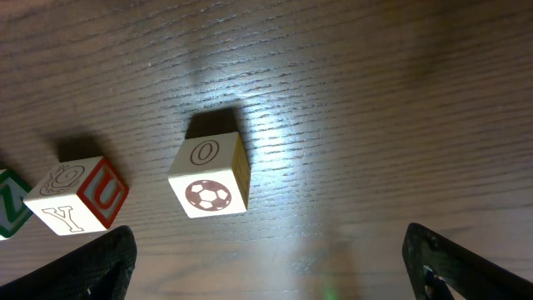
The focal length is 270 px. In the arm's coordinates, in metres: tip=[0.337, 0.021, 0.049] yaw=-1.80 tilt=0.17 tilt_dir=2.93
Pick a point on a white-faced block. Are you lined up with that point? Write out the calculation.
White-faced block: pixel (210, 169)
Going straight down, the gripper lands at: (264, 149)
Error right in the picture ≈ -0.024 m
Error up in the picture ≈ 0.009 m (measured in the arm's xy plane; from this camera angle, the point appears below the landing spot)
Picture right, in the arm's axes = (cos(yaw), sin(yaw)) = (cos(-1.80), sin(-1.80)) = (-0.227, -0.974)
Picture up, in the arm's axes = (-sin(yaw), cos(yaw)) = (0.974, -0.227)
Move = error right · picture right + error up · picture up = -0.024 · (-0.227, -0.974) + 0.009 · (0.974, -0.227) = (0.014, 0.021) m
Target = tip + move = (0.337, 0.021) + (0.014, 0.021) = (0.351, 0.042) m
Distance to move = √(0.014² + 0.021²) = 0.025 m
Lined up (within 0.02 m)? 0.025 ≥ 0.02, so no
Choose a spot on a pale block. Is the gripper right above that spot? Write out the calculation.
Pale block: pixel (15, 213)
Going straight down, the gripper lands at: (264, 149)
Error right in the picture ≈ -0.146 m
Error up in the picture ≈ -0.037 m
Picture right, in the arm's axes = (cos(yaw), sin(yaw)) = (cos(-1.80), sin(-1.80)) = (-0.227, -0.974)
Picture up, in the arm's axes = (-sin(yaw), cos(yaw)) = (0.974, -0.227)
Move = error right · picture right + error up · picture up = -0.146 · (-0.227, -0.974) + (-0.037) · (0.974, -0.227) = (-0.003, 0.151) m
Target = tip + move = (0.337, 0.021) + (-0.003, 0.151) = (0.334, 0.172) m
Distance to move = √((-0.003)² + 0.151²) = 0.151 m
Lined up (within 0.02 m)? 0.151 ≥ 0.02, so no
